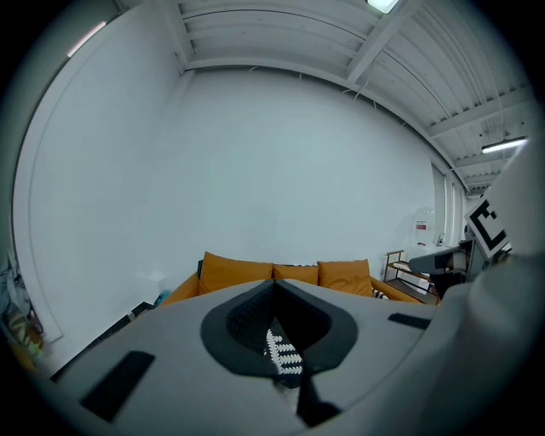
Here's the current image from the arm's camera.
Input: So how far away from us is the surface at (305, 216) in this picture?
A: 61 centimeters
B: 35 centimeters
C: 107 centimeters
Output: C: 107 centimeters
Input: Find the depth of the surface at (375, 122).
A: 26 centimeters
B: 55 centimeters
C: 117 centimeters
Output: C: 117 centimeters
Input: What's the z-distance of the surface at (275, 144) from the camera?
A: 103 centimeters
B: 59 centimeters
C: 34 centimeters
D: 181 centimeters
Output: A: 103 centimeters
